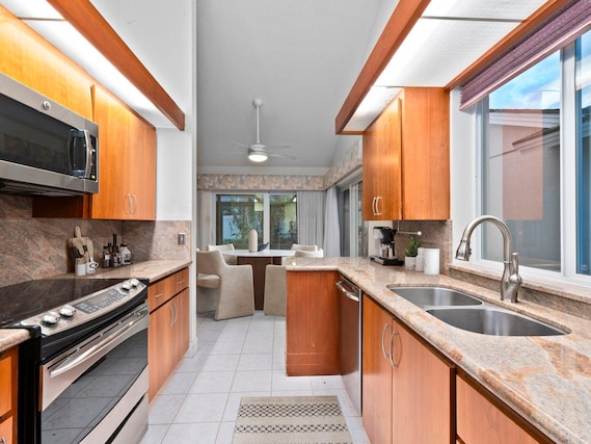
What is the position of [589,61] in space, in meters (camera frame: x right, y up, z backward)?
(1.22, 0.66, -1.31)

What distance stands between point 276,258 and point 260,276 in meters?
0.35

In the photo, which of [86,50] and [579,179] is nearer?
[579,179]

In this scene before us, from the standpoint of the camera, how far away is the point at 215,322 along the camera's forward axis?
13.1 feet

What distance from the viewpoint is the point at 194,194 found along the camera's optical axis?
3238 millimetres

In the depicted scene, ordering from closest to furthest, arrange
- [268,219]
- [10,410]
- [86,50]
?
1. [10,410]
2. [86,50]
3. [268,219]

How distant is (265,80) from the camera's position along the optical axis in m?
4.55

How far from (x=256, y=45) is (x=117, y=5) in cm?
163

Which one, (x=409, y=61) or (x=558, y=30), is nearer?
(x=558, y=30)

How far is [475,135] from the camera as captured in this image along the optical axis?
2105 mm

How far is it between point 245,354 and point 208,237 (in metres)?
4.05

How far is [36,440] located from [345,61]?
14.5 feet

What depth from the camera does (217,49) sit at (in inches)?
164

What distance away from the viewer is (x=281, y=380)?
2492 mm

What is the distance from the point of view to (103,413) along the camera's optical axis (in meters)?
1.43

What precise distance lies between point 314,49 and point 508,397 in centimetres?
428

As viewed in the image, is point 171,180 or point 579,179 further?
point 171,180

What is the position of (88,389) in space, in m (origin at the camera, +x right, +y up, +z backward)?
(-0.84, -0.68, -1.36)

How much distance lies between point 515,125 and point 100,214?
254cm

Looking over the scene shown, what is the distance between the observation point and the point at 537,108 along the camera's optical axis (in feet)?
5.29

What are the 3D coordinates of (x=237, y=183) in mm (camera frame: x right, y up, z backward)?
(-1150, 765, -6532)

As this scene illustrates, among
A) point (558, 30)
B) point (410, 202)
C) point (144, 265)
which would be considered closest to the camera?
point (558, 30)

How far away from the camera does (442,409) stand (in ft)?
3.07
